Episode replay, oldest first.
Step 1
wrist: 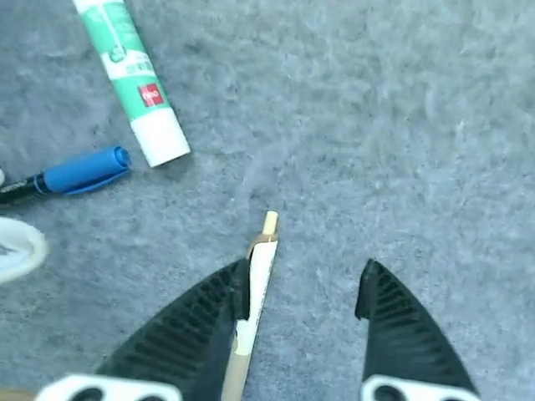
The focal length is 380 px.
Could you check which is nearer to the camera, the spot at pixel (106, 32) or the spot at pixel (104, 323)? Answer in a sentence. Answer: Looking at the spot at pixel (106, 32) and the spot at pixel (104, 323), the camera sits closer to the spot at pixel (106, 32).
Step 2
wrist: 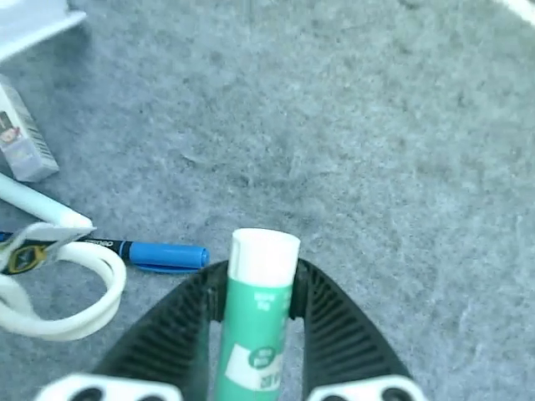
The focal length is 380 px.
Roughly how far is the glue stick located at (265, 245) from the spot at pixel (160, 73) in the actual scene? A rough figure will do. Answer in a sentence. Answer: The distance from the glue stick located at (265, 245) to the spot at pixel (160, 73) is 16 centimetres.
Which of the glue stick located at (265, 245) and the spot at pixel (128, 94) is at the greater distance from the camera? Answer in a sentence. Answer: Checking the glue stick located at (265, 245) against the spot at pixel (128, 94), the farther from the camera turns out to be the spot at pixel (128, 94).
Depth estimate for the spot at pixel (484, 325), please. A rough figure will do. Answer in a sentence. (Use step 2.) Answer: The z-distance from the camera to the spot at pixel (484, 325) is 21 centimetres.
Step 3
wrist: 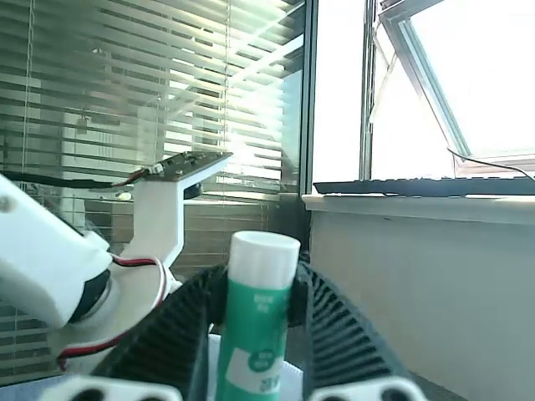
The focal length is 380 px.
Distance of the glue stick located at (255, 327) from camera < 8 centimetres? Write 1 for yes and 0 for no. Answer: 0
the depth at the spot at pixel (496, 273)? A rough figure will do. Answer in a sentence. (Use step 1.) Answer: Along the camera's viewing axis, the spot at pixel (496, 273) is 18 centimetres out.
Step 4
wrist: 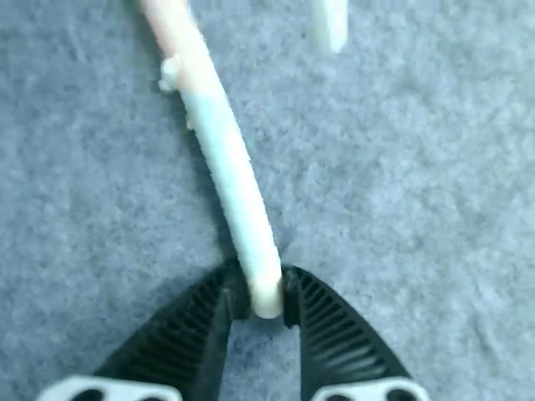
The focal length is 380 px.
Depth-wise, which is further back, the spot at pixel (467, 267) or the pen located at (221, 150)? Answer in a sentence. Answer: Between the spot at pixel (467, 267) and the pen located at (221, 150), the greater distance from the camera belongs to the spot at pixel (467, 267).
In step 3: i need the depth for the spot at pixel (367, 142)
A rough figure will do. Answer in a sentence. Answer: The camera's distance to the spot at pixel (367, 142) comes out to 86 centimetres.
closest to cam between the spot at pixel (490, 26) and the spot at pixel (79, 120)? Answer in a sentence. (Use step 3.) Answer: Measured from the camera, the closer of the spot at pixel (490, 26) and the spot at pixel (79, 120) is the spot at pixel (79, 120).
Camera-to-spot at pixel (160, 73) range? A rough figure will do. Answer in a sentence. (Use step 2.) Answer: From where the picture was taken, the spot at pixel (160, 73) is about 23 centimetres away.
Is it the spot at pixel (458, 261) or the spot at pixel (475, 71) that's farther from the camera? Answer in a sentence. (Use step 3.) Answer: Comparing the spot at pixel (475, 71) and the spot at pixel (458, 261), the more distant object is the spot at pixel (475, 71).
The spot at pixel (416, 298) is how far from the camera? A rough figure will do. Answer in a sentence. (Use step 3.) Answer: By my estimate, the spot at pixel (416, 298) is 60 centimetres from the camera.
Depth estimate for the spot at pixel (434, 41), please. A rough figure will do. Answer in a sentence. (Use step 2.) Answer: Measured from the camera, the spot at pixel (434, 41) is 22 centimetres away.
